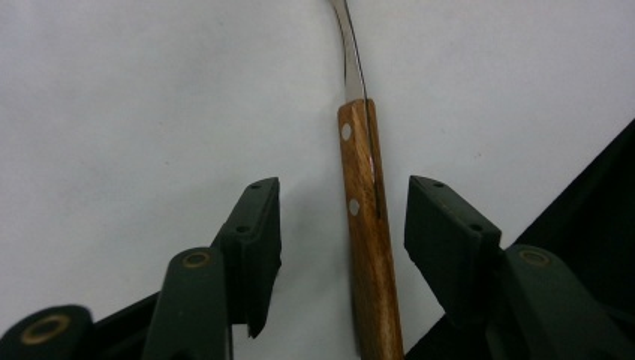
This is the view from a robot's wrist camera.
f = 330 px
Camera distance of the wooden handle at pixel (367, 240)? No need to be exact.

12 cm

depth of the spot at (387, 45)
No need to be exact.

13 cm

Is the gap between the camera and the spot at (342, 107) smaller than 6 cm?

No

